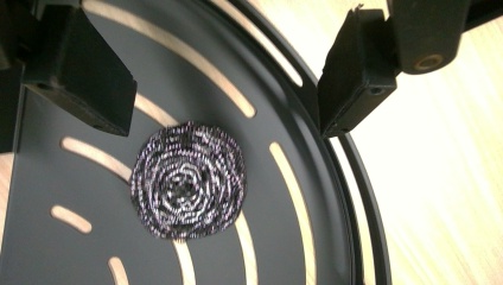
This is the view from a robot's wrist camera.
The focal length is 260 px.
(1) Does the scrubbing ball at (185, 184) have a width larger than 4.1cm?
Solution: Yes
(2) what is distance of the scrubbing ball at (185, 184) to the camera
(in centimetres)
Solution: 12.1
